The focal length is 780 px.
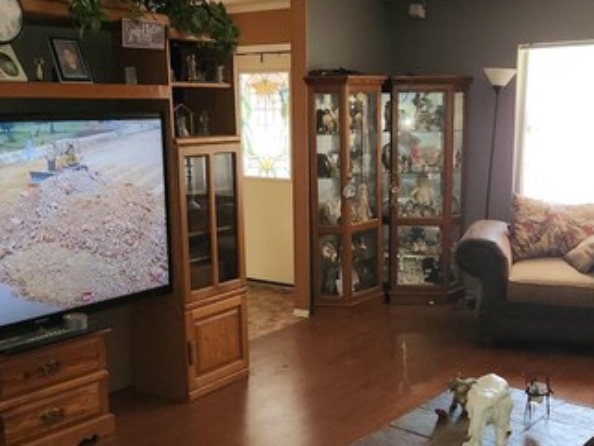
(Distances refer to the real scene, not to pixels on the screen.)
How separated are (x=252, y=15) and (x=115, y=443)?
12.6 feet

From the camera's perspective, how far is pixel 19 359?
321 cm

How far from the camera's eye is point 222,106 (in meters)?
4.19

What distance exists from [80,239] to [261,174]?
3104 millimetres

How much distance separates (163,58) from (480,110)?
2.90 m

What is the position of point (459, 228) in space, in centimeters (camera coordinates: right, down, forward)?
(124, 5, 595)

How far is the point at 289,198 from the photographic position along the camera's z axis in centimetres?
626

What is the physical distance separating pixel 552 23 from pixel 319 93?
168 centimetres

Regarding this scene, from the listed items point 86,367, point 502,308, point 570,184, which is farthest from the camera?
point 570,184

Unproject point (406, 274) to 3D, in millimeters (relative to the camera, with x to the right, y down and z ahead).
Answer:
(834, 399, 5949)

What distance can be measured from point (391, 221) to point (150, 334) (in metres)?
2.45

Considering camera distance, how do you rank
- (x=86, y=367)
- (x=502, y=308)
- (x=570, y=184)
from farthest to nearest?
1. (x=570, y=184)
2. (x=502, y=308)
3. (x=86, y=367)

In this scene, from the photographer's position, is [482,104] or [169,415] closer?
[169,415]

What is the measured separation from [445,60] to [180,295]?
123 inches

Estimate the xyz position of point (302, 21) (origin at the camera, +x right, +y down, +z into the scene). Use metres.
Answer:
(0.04, -1.36, 5.39)

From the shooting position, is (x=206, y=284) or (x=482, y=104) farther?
(x=482, y=104)

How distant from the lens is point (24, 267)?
326 cm

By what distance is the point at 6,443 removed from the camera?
3.17 meters

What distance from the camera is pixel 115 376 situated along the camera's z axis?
4130mm

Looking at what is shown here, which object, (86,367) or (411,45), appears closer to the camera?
(86,367)

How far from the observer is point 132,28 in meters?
3.54

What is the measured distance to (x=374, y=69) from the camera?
6.13m

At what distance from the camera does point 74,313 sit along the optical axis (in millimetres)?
3495
